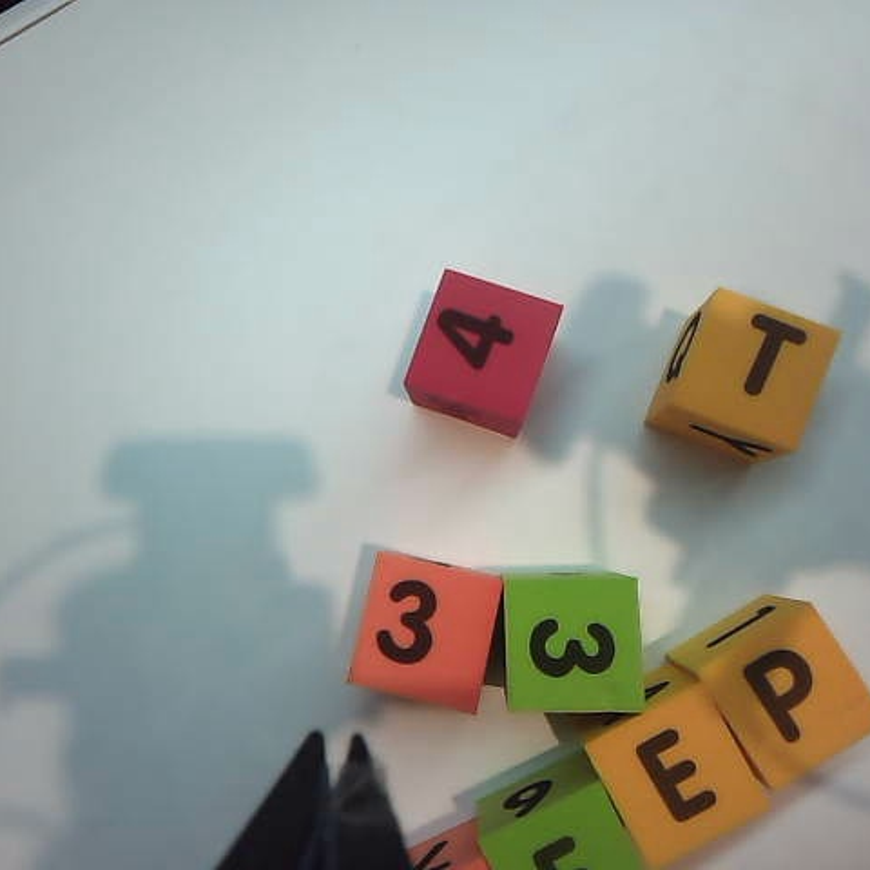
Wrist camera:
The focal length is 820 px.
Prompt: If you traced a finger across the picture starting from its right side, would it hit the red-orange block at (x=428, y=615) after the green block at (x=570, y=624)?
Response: yes

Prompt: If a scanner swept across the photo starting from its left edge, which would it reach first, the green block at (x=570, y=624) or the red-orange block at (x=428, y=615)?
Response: the red-orange block

